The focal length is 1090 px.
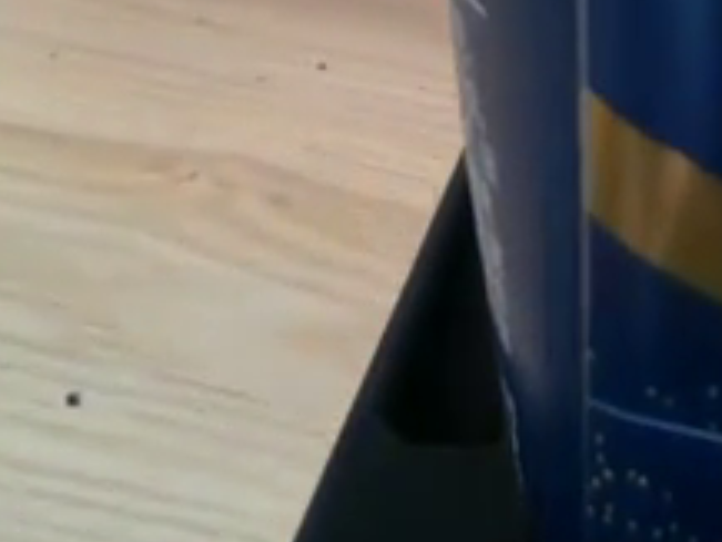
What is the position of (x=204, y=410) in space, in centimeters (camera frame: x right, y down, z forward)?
(-2.7, 2.5, 20.9)

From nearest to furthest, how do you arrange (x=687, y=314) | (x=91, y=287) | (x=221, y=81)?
1. (x=687, y=314)
2. (x=91, y=287)
3. (x=221, y=81)

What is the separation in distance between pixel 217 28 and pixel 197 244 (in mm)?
91

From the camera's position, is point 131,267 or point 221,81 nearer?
point 131,267

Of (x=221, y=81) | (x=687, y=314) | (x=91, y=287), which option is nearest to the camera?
(x=687, y=314)

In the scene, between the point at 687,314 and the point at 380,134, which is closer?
the point at 687,314

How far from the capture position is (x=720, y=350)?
0.06 m

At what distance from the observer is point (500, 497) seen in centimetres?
7.5

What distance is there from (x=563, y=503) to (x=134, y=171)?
20.7 centimetres

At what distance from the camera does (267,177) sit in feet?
0.85

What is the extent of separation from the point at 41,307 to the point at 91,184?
39 mm

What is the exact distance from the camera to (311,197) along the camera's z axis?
0.25 m

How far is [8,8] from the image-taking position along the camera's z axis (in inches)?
12.36

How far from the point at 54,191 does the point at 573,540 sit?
0.678 ft

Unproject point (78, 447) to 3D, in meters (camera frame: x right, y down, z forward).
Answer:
(-0.046, 0.029, 0.203)

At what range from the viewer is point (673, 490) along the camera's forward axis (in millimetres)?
62

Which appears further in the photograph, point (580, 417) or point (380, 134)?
point (380, 134)

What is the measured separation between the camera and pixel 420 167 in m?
0.26

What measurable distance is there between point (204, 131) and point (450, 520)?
210mm

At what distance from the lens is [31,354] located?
219 millimetres

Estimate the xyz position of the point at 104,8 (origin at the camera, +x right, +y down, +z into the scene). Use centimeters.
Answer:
(-6.9, -7.3, 31.6)

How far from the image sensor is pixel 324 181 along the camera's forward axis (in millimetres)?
260
